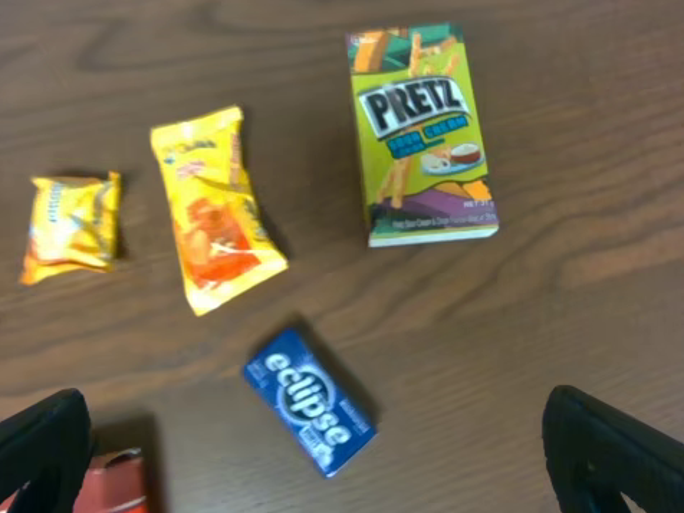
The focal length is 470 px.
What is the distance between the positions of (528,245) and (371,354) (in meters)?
0.122

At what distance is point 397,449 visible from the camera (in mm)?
272

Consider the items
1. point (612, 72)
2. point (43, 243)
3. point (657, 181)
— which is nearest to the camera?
point (43, 243)

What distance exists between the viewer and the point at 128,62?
33.7 cm

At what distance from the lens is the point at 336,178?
31.5cm

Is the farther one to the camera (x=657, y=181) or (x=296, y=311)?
(x=657, y=181)

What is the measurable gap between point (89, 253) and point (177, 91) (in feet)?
0.446

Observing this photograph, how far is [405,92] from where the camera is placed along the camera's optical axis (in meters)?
0.302

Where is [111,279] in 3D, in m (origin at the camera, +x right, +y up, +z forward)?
(-0.151, -0.015, 0.294)

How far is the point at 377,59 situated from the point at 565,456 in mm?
280

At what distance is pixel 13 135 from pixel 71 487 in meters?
0.326

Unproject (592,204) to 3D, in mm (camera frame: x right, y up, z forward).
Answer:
(162, 34, 313)

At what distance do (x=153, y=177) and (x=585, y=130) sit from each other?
11.71 inches

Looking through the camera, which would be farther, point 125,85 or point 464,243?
point 125,85

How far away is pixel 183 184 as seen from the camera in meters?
0.287

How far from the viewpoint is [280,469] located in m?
0.267

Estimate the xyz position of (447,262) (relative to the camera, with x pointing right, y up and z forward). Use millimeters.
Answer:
(66, -4, 301)

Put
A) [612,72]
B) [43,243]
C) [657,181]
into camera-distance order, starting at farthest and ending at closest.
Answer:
[612,72]
[657,181]
[43,243]

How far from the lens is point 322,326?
289mm

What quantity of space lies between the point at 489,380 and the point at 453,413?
0.029 m

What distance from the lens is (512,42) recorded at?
34.4cm

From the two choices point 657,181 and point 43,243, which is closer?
point 43,243

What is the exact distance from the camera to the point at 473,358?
0.286 metres
